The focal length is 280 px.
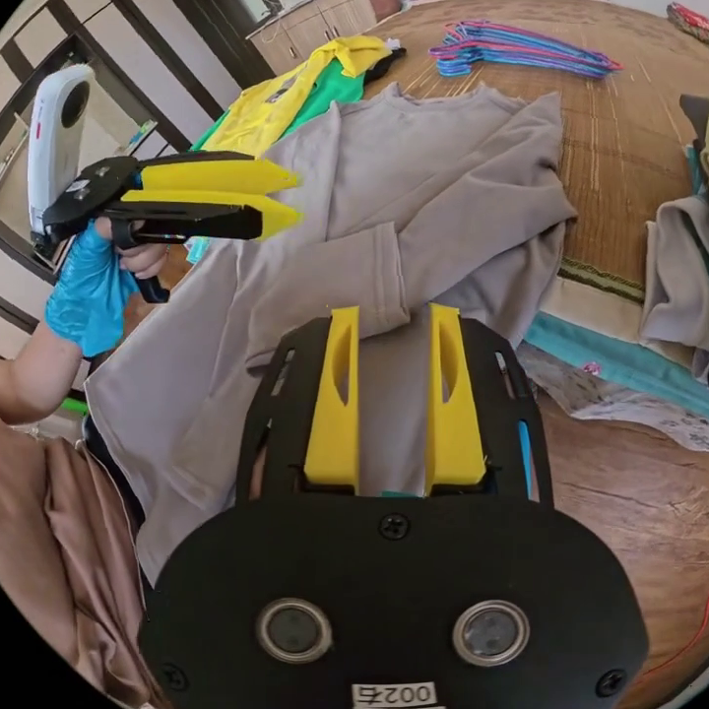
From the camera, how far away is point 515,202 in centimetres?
18.6

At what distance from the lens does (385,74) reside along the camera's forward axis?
45.1 cm

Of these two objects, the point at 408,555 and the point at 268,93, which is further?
the point at 268,93

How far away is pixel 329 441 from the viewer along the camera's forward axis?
0.234 feet

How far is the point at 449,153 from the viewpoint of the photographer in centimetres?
26.8

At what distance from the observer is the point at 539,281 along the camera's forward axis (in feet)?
0.550

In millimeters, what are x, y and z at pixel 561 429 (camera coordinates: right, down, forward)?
(569, 235, 621)

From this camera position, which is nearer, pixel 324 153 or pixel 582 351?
pixel 582 351

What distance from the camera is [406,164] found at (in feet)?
0.949

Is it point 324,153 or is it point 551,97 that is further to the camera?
point 324,153

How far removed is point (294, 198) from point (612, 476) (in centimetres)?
99.5

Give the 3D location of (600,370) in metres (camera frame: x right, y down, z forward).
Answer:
(0.228, 0.024, 0.192)

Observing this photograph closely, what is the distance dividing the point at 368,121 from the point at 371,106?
0.060 metres

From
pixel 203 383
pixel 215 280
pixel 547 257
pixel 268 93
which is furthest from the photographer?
pixel 268 93

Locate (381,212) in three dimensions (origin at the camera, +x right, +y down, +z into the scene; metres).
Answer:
(0.027, -0.153, 0.269)

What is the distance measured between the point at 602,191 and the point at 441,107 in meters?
0.282

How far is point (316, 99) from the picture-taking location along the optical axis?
0.441 metres

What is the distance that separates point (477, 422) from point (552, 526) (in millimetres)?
34

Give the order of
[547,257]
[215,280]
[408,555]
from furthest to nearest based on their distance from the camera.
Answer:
[215,280]
[547,257]
[408,555]

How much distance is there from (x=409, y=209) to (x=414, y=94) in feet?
1.218

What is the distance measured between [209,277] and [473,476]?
1.335 feet

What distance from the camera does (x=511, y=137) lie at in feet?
0.740

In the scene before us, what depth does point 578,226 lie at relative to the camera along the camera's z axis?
0.618 ft
